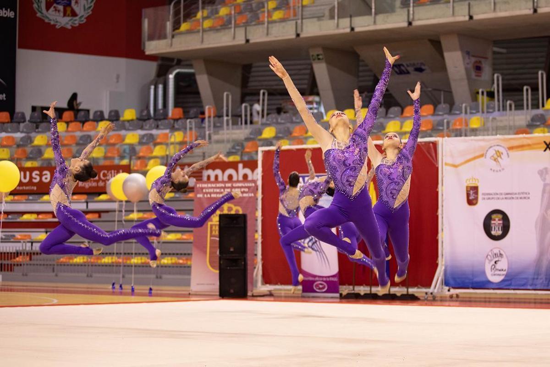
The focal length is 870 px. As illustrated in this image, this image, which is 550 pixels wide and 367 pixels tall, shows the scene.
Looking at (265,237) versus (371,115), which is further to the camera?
(265,237)

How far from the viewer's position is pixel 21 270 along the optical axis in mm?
18453

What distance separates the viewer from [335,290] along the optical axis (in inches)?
520

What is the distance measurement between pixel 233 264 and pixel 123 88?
16.1 meters

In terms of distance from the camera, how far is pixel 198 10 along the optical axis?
24.4 meters

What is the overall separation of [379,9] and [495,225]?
10.7m

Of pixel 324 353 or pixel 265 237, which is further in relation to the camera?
pixel 265 237

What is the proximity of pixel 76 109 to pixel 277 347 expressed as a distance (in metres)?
21.5

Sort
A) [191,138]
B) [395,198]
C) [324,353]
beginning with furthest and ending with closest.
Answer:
[191,138] → [395,198] → [324,353]

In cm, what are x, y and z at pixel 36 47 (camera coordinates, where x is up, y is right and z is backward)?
(424, -746, -2728)

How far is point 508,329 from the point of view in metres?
7.48

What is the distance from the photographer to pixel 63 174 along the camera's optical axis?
488 inches

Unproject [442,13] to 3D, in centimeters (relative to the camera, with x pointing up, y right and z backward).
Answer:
(403, 398, -2069)

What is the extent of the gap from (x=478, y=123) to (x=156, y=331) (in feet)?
40.0

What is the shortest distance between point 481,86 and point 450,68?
38.3 inches

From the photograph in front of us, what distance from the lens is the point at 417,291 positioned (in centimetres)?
1290

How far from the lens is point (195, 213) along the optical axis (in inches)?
590

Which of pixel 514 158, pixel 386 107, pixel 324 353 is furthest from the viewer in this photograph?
pixel 386 107

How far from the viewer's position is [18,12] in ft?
88.3

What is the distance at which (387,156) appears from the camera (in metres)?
10.9

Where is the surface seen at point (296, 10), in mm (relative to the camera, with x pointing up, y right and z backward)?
(4569, 563, -23000)

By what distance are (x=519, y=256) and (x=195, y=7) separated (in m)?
14.6

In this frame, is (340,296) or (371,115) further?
(340,296)
